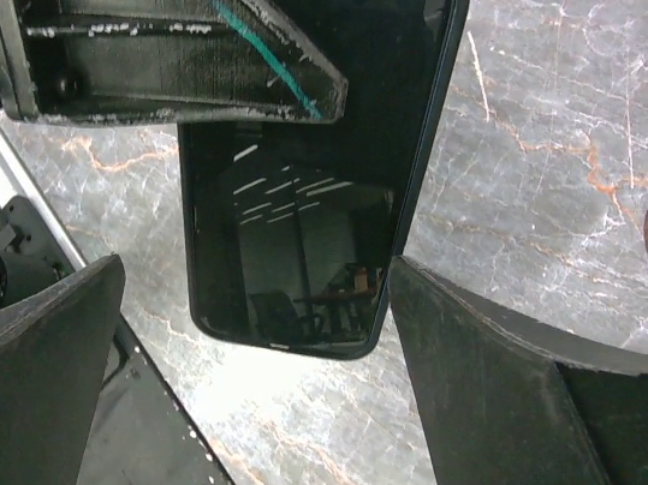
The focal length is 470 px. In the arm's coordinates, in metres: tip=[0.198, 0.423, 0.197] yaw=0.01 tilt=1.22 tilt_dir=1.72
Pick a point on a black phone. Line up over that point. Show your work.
Black phone: pixel (299, 211)
Spot straight below the gripper: (275, 276)
Offset right in the picture ≈ 0.014 m
Offset up in the picture ≈ 0.018 m
Picture right, in the arm's axes = (cos(yaw), sin(yaw)) = (cos(0.01), sin(0.01)) = (1.000, 0.010)
Picture up, in the arm's axes = (-sin(yaw), cos(yaw)) = (-0.010, 1.000)
Move = offset right * picture right + offset up * picture up = 0.014 * (1.000, 0.010) + 0.018 * (-0.010, 1.000) = (0.014, 0.018) m
New position = tip + move = (0.198, 0.423) + (0.014, 0.018) = (0.212, 0.441) m
Length of the move = sqrt(0.014^2 + 0.018^2) = 0.023 m
Lined up before the move (within 0.02 m)? 0.023 >= 0.02, so no
